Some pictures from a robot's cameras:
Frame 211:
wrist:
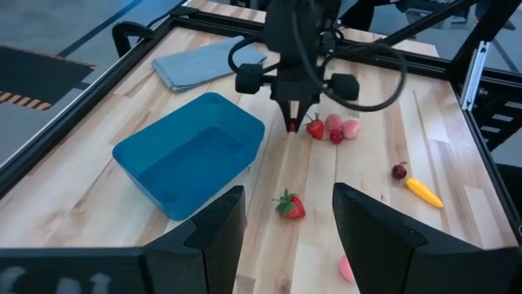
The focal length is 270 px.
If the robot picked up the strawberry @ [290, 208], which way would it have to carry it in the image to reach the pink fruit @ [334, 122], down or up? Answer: up
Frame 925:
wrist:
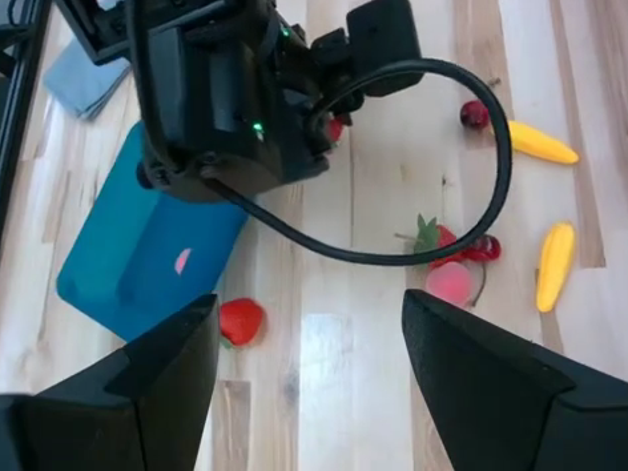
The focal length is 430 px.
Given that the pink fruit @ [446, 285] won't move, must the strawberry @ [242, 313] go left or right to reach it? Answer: right
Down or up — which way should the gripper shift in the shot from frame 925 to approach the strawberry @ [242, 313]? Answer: down
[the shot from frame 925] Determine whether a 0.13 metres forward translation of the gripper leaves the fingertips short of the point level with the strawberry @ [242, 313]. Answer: yes
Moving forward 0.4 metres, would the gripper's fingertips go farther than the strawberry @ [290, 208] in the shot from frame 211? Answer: yes
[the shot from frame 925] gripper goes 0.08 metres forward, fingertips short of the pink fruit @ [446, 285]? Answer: yes
